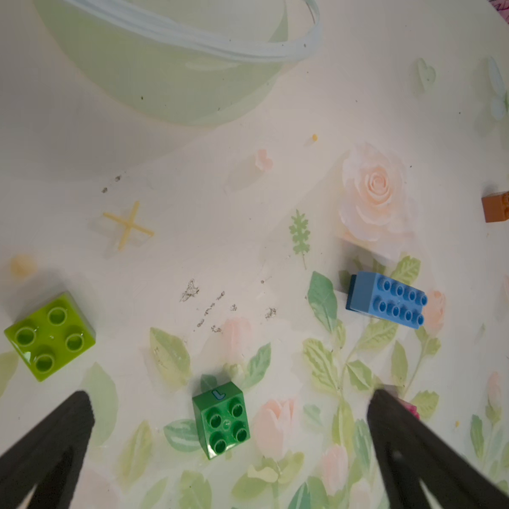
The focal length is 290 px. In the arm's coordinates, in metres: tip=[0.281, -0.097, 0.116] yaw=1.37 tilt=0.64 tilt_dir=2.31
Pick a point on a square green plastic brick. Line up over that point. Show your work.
Square green plastic brick: at (53, 335)
Where the gripper would land: (167, 330)
Offset right in the picture ≈ -0.065 m
Offset up in the picture ≈ 0.007 m
Picture right, in the arm's axes = (cos(yaw), sin(yaw)) = (cos(1.37), sin(1.37)) = (0.199, 0.980)
Picture up, in the arm's axes = (-sin(yaw), cos(yaw)) = (-0.980, 0.199)
Move = offset right · picture right + offset up · picture up = -0.065 · (0.199, 0.980) + 0.007 · (-0.980, 0.199) = (-0.020, -0.062) m
New position = tip + move = (0.281, -0.097) + (-0.020, -0.062) = (0.261, -0.159) m
Distance to move = √((-0.020)² + (-0.062)²) = 0.065 m
Lined up already (within 0.02 m)? 0.065 ≥ 0.02, so no
